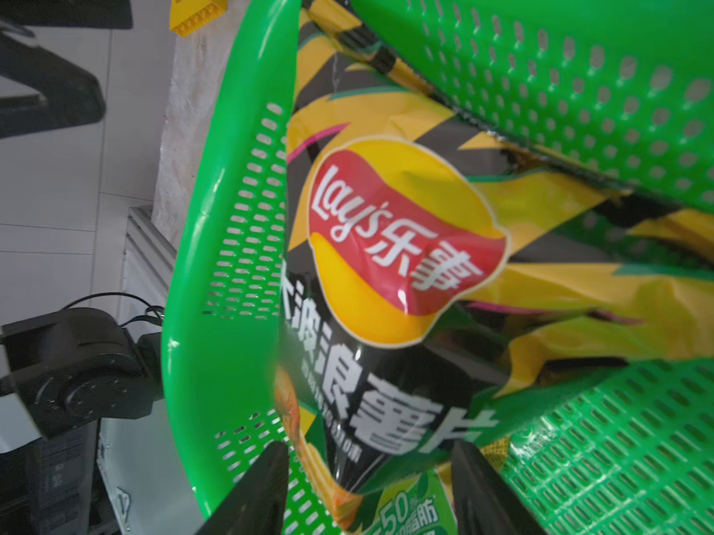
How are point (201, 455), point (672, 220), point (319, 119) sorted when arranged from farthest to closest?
1. point (201, 455)
2. point (319, 119)
3. point (672, 220)

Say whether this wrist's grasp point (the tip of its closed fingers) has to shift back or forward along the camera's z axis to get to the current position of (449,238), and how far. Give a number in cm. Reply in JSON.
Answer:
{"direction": "back", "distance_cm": 2.0}

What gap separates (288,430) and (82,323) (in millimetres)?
242

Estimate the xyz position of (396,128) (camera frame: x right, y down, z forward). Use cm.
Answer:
(1.1, -3.6, 8.6)

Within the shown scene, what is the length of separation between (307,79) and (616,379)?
16.9cm

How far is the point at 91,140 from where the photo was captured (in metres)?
0.456

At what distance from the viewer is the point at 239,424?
202 millimetres

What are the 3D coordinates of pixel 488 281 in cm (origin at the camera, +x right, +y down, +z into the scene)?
(3.2, 0.3, 7.1)

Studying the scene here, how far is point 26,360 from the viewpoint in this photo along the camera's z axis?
231 mm

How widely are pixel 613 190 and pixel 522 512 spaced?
2.95 inches

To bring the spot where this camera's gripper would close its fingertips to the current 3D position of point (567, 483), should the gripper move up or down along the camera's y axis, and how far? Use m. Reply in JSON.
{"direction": "down", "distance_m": 0.044}

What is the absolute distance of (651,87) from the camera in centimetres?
8.8

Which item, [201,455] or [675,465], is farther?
[201,455]

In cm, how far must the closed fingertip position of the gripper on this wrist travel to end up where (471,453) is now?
3.1

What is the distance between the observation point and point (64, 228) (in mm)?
478

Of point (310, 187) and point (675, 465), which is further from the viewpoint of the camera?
point (675, 465)

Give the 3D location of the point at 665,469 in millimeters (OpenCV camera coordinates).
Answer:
(130, 79, 116)

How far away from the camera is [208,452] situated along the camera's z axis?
7.42 inches

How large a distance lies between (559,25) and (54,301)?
0.704 meters

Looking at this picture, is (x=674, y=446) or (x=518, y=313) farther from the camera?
(x=674, y=446)

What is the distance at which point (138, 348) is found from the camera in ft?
0.923

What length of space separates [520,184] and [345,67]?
0.210 feet

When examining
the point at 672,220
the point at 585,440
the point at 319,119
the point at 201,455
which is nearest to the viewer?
the point at 672,220

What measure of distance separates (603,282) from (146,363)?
33.6 centimetres

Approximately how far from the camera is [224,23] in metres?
0.341

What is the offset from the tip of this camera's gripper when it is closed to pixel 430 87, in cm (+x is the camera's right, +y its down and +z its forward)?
(1.9, -11.0, 0.7)

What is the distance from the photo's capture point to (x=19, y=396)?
0.701 ft
